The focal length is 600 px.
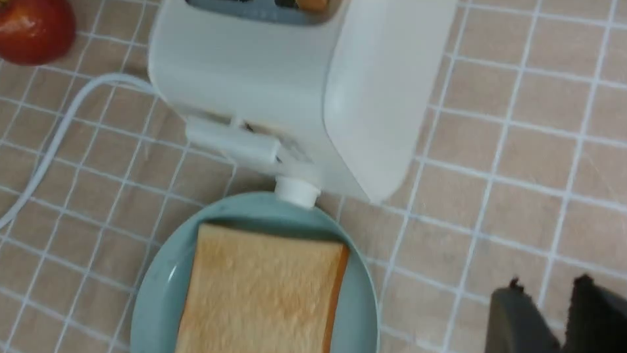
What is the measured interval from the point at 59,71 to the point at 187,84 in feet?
1.106

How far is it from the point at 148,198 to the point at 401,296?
22.6 centimetres

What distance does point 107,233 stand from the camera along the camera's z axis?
50.7 centimetres

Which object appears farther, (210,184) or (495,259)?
(210,184)

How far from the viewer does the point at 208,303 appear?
0.421m

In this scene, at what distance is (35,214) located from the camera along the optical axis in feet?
1.790

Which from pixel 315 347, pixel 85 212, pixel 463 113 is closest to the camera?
pixel 315 347

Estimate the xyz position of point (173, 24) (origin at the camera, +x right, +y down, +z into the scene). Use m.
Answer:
(-0.075, -0.082, 0.322)

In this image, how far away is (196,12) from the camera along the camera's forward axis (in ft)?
1.050

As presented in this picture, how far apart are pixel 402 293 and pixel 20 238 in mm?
352

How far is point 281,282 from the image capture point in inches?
15.79

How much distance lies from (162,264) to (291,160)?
0.165 m

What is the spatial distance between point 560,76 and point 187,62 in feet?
0.887

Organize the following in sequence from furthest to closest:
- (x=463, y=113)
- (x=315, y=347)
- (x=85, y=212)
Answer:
(x=85, y=212) → (x=463, y=113) → (x=315, y=347)

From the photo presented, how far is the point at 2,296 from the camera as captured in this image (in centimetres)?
53.1

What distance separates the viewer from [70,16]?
540 mm

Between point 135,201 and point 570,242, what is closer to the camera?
point 570,242

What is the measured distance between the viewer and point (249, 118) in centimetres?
30.8

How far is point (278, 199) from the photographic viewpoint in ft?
1.387

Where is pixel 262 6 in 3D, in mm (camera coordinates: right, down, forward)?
(-26, -88, 314)

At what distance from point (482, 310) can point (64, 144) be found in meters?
0.397

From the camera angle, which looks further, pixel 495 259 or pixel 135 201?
pixel 135 201

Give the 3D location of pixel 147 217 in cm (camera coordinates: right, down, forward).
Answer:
(-13.7, 3.4, 49.5)
